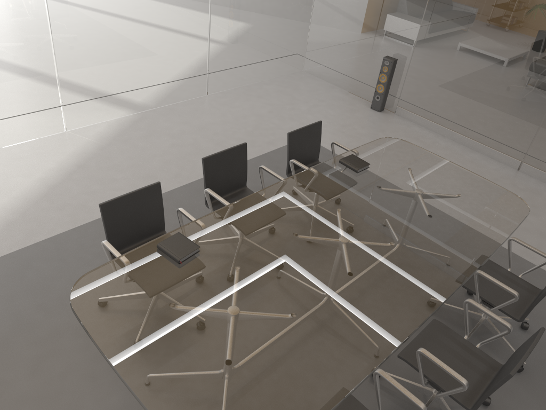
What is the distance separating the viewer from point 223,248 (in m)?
2.72

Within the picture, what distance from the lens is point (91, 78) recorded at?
4.90 metres

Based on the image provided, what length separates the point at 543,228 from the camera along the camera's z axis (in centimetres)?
457

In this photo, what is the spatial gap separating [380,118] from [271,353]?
4.64 m

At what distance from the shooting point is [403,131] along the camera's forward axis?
19.6 feet

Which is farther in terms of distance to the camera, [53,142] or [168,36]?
[168,36]

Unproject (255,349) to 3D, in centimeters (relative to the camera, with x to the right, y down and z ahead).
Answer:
(-8, 67, 219)

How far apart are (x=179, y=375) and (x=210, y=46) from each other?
4.63 meters

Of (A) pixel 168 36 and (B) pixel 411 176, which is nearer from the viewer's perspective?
(B) pixel 411 176

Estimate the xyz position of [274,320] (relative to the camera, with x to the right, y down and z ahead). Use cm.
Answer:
(1, 57, 234)

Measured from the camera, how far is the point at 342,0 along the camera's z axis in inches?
250

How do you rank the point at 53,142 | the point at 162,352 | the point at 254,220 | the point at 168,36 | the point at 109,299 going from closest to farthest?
the point at 162,352 < the point at 109,299 < the point at 254,220 < the point at 53,142 < the point at 168,36

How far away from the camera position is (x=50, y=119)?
15.8ft

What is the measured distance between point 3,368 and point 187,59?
157 inches

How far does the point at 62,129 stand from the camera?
495 centimetres

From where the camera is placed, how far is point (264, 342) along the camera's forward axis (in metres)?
2.22

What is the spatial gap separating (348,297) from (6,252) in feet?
8.40

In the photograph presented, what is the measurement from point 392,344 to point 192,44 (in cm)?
445

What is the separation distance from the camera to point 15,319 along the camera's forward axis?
119 inches

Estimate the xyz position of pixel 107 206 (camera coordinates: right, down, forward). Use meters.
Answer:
(-0.98, 0.01, 2.82)

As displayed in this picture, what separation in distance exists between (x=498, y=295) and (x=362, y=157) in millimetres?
1407

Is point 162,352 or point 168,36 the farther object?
point 168,36

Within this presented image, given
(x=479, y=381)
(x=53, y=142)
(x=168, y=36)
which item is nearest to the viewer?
(x=479, y=381)
